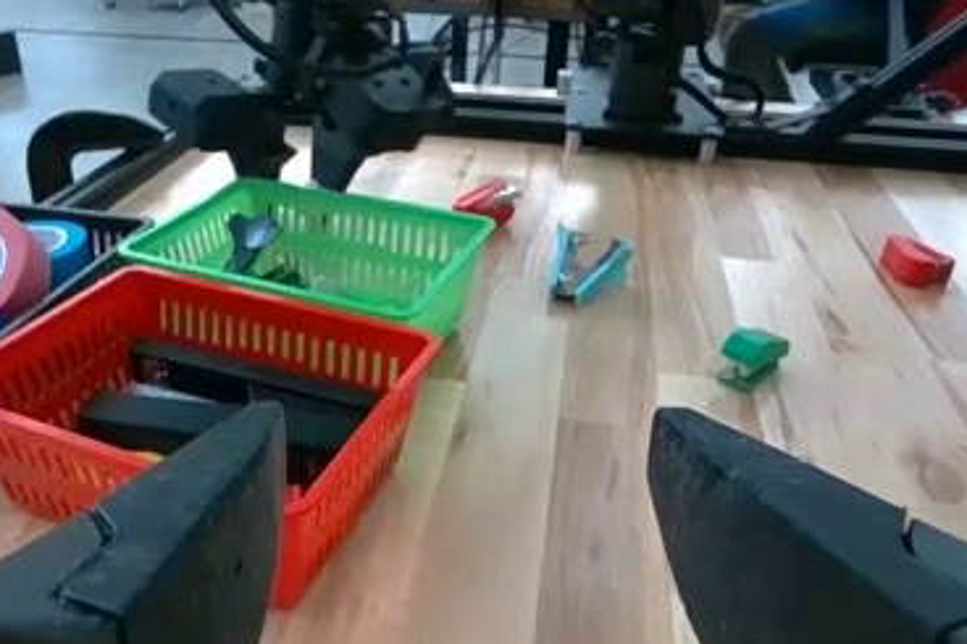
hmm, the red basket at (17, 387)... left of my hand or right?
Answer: That's left.
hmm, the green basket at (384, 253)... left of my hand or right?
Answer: That's left.
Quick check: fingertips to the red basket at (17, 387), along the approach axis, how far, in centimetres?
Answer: I'd say 20.5 cm.
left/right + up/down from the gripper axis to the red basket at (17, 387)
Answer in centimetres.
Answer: In gripper coordinates, pointing the fingers straight at the red basket at (17, 387) calls for a shift of 15.9 cm left and 8.6 cm down.
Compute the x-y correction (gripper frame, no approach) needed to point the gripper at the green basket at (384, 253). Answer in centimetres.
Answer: The gripper should go 1.8 cm left and 7.1 cm down.
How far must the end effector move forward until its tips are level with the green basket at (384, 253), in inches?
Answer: Around 13.6 in forward.
